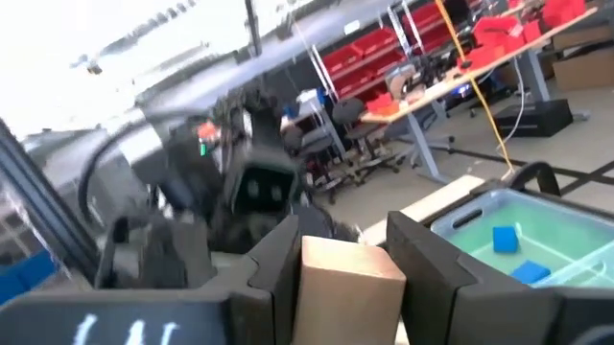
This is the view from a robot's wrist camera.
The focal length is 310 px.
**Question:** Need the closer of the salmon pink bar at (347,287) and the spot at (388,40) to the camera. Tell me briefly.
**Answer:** The salmon pink bar at (347,287), by the look of it.

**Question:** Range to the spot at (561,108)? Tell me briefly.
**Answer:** Depth: 7.9 feet.

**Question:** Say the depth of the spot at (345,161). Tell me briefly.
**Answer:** 13.1 feet.

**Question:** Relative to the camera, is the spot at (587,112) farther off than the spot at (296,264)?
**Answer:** Yes.

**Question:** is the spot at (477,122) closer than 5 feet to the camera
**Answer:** No.

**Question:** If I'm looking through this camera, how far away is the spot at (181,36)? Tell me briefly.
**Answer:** Close to 12.6 feet.

